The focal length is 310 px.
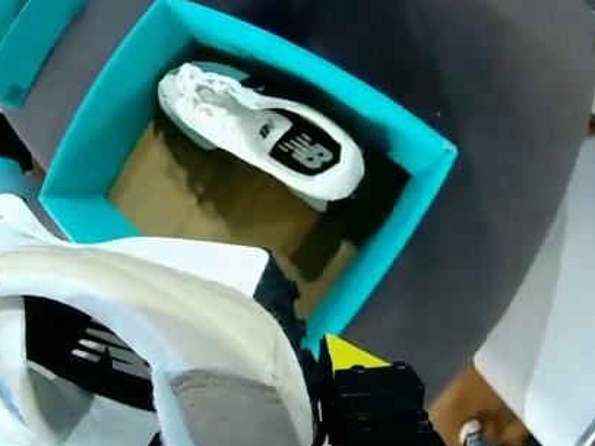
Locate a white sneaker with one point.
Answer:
(126, 315)

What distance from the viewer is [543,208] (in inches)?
14.16

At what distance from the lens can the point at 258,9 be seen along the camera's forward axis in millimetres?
399

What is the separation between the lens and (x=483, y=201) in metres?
0.371

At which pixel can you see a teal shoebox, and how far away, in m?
(402, 240), 0.247 m

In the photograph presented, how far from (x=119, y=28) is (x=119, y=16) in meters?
0.035

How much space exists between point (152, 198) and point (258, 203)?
0.522ft

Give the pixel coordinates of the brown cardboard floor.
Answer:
(184,189)

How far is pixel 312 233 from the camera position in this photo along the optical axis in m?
0.389

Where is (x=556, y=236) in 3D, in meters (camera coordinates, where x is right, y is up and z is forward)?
(0.937, -0.053, 0.831)

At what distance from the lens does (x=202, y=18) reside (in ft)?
0.945

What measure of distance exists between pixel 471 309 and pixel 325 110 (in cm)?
33.5

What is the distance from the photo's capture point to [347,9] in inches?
15.14

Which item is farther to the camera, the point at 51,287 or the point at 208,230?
the point at 208,230

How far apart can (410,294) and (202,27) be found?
1.430 ft

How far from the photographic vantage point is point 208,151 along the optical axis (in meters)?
0.403

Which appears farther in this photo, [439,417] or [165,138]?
[439,417]

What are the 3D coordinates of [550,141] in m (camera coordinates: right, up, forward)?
(0.399, 0.127, 0.354)

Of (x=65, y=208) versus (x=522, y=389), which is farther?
(x=522, y=389)

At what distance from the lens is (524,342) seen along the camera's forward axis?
2.447ft
